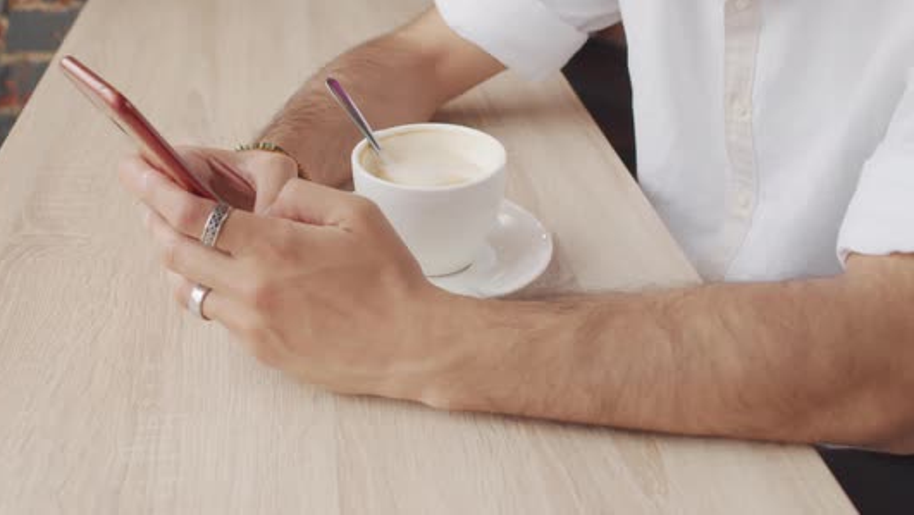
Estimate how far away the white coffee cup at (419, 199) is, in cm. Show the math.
Edge pixels: (354, 192), (503, 192)
True size parallel to the image plane: about 12.7 cm
Apparent size = 503 - 354 = 149 px
Focal length: about 930 px
Distance from the camera = focal length * true size / apparent size = 930 * 12.7 / 149 = 79.3 cm
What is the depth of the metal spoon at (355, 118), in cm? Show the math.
Edge pixels: (328, 77), (381, 150)
True size parallel to the image plane: about 8.5 cm
Apparent size = sqrt((381 - 328)^2 + (150 - 77)^2) = 90 px
Distance from the camera = focal length * true size / apparent size = 930 * 8.5 / 90 = 87.8 cm
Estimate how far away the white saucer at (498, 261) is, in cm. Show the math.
Edge pixels: (529, 211), (452, 292)
True size parallel to the image plane: about 10.1 cm
Apparent size = sqrt((529 - 452)^2 + (292 - 211)^2) = 112 px
Distance from the camera = focal length * true size / apparent size = 930 * 10.1 / 112 = 83.9 cm
